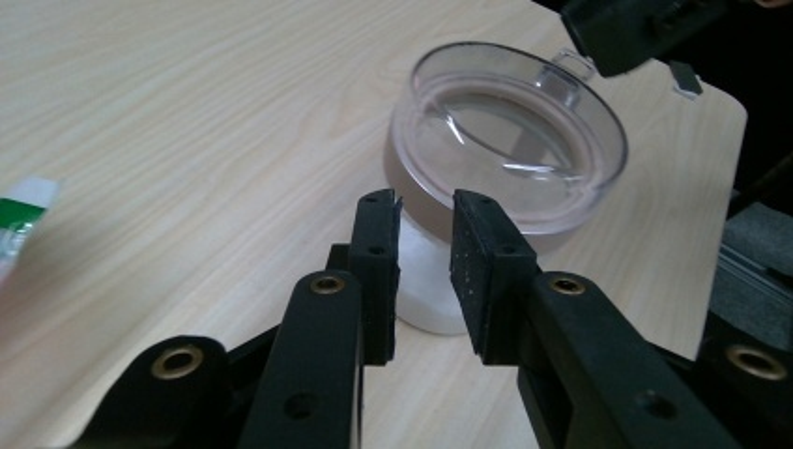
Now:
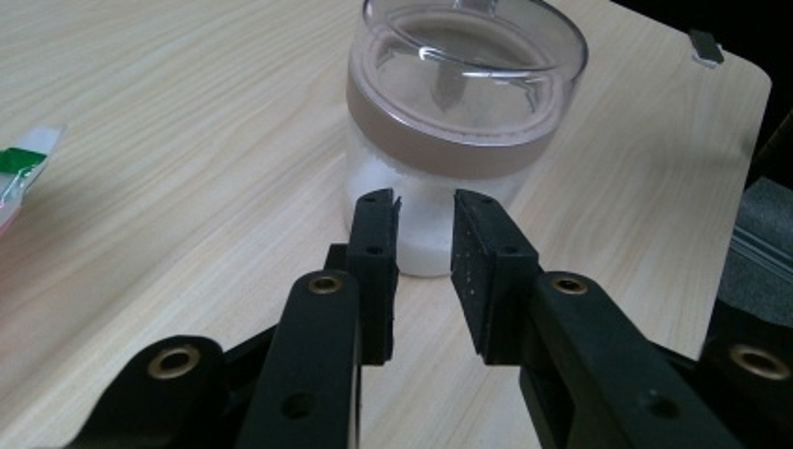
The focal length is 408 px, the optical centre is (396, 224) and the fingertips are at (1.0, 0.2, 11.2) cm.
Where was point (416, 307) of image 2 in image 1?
[416, 351]
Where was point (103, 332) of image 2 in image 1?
[98, 385]
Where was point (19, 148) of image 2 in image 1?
[10, 199]
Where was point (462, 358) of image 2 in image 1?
[466, 400]
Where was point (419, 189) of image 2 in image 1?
[437, 256]
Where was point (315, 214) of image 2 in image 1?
[313, 254]
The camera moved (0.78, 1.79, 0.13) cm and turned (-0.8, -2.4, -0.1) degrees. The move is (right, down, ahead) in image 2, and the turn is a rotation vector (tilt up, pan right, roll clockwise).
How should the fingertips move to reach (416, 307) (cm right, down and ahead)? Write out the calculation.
Same point in image 1: (416, 351)
Lens distortion: small
With the camera's turn undone = (416, 351) rotated by (0.8, 2.4, 0.1) degrees = (433, 345)
Disparity in y = 345 - 307 = 38 px
Pixels from centre = 345 - 224 = 121 px
Depth = (focal length × move down - pixels from centre × move ahead) / disparity = (408 × 1.79 - 121 × 0.13) / 38 = (730.32 - 15.73) / 38 = 714.59 / 38 = 18.8 cm
Right of the camera = (x - centre x) × depth / focal length = (416 - 396) × 18.8 / 408 = 0.9 cm
Down from the camera = (y - centre y) × depth / focal length = (307 - 224) × 18.8 / 408 = 3.8 cm
From the fingertips = (right, down, depth) - fingertips = (0.9, 3.8, 18.8) - (1.0, 0.2, 11.2) = (-0.1, 3.6, 7.6) cm
Between the fingers? no
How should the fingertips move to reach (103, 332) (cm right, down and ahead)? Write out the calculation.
Same point in image 1: (98, 385)
Lens distortion: small
With the camera's turn undone = (98, 385) rotated by (0.8, 2.4, 0.1) degrees = (125, 373)
Disparity in y = 373 - 332 = 41 px
Pixels from centre = 373 - 224 = 149 px
Depth = (focal length × move down - pixels from centre × move ahead) / disparity = (408 × 1.79 - 149 × 0.13) / 41 = (730.32 - 19.37) / 41 = 710.95 / 41 = 17.3 cm
Right of the camera ≈ -12.6 cm
Down from the camera ≈ 4.6 cm
From the fingertips = (right, down, depth) - fingertips = (-12.6, 4.6, 17.3) - (1.0, 0.2, 11.2) = (-13.6, 4.4, 6.1) cm
Between the fingers? no
